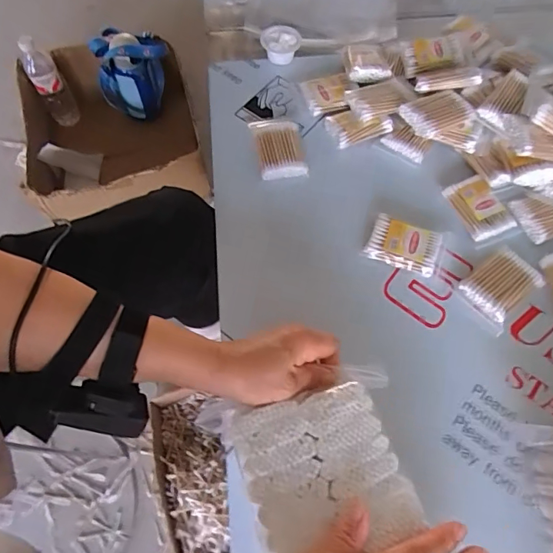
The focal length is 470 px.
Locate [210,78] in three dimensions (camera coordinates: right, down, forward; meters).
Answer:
(-0.090, -0.272, 0.624)

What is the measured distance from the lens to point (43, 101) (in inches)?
41.97

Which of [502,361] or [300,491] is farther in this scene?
[502,361]

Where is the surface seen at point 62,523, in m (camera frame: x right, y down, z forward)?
(-0.355, 0.407, 0.816)

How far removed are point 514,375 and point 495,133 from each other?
0.274m

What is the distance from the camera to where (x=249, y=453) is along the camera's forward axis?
0.369m

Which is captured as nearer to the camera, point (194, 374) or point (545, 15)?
point (194, 374)

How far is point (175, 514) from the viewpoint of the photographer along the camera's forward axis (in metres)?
0.767

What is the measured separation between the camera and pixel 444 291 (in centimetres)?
49.9

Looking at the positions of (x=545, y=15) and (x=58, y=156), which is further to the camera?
(x=58, y=156)

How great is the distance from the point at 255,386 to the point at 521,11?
2.177ft

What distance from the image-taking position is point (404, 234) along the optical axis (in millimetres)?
501

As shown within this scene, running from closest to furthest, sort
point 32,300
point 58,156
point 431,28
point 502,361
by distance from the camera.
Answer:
1. point 32,300
2. point 502,361
3. point 431,28
4. point 58,156

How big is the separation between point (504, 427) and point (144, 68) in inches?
38.35

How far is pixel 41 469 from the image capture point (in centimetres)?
83.9

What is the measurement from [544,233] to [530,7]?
38.2 cm

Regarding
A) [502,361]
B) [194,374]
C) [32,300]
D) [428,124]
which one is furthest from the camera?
[428,124]

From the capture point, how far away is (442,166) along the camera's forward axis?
1.818 feet

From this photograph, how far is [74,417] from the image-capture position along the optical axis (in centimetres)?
35.6

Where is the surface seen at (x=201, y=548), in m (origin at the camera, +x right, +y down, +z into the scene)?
(-0.115, 0.418, 0.759)

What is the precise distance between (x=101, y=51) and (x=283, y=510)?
1.019m

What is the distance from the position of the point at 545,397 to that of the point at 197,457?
0.557 meters

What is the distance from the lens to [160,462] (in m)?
0.815
